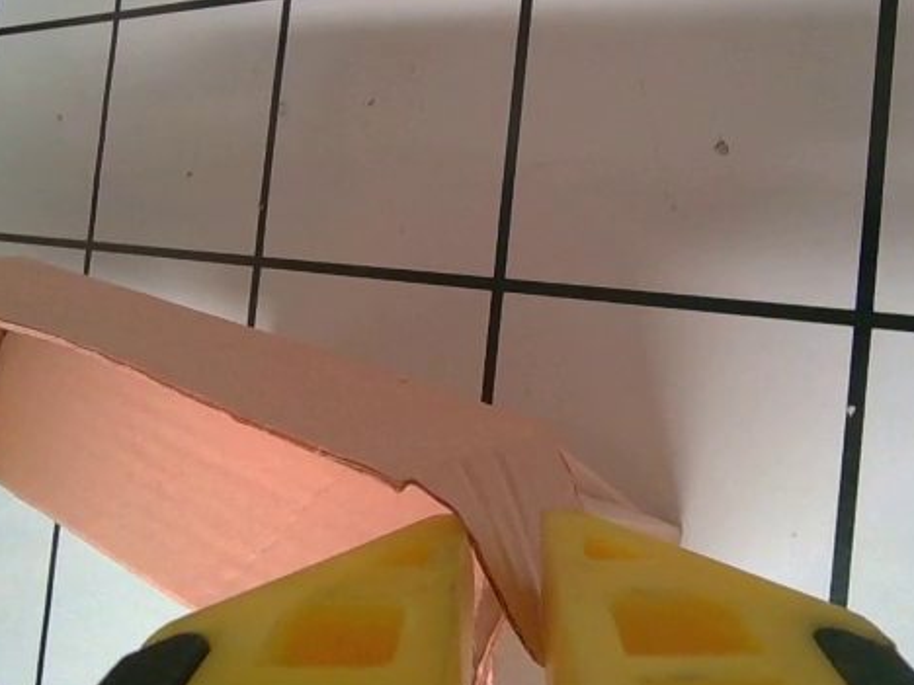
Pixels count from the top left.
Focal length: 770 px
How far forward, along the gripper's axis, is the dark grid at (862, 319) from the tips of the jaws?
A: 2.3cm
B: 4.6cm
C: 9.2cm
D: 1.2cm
C
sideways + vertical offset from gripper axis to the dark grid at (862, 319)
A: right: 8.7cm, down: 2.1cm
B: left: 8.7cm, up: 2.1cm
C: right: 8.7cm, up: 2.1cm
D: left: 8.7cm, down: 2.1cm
A
